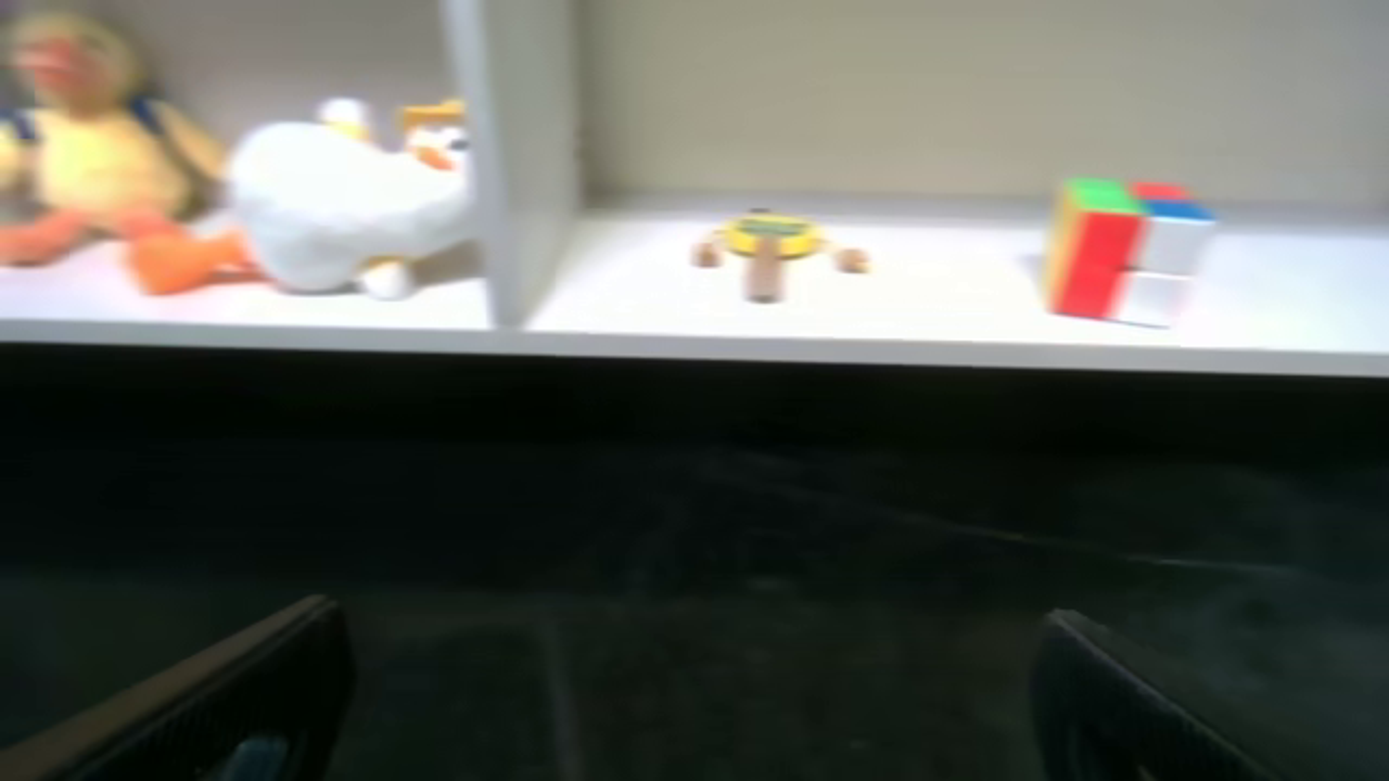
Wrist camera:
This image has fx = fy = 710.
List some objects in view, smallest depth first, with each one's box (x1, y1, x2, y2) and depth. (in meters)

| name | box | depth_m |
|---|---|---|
| colorful puzzle cube | [1044, 180, 1215, 328] | 0.299 |
| white plush duck | [135, 100, 473, 299] | 0.301 |
| yellow and brown toy | [694, 208, 870, 304] | 0.368 |
| yellow plush duck | [0, 13, 226, 265] | 0.371 |

